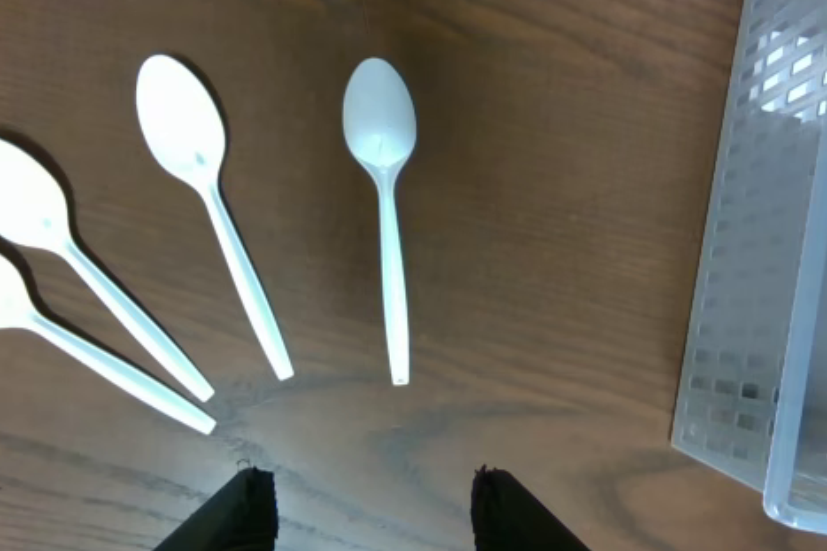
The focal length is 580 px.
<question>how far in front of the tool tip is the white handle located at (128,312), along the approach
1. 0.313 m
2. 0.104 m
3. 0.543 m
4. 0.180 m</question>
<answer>4.</answer>
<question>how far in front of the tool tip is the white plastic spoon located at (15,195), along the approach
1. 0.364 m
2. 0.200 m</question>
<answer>2.</answer>
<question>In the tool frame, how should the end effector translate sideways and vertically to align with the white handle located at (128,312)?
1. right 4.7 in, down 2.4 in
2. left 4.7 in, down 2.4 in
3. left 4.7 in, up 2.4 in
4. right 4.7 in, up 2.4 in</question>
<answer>2.</answer>
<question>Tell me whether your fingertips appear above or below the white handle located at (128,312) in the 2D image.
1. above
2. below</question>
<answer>2.</answer>
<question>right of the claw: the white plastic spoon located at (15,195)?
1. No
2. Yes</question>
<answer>1.</answer>
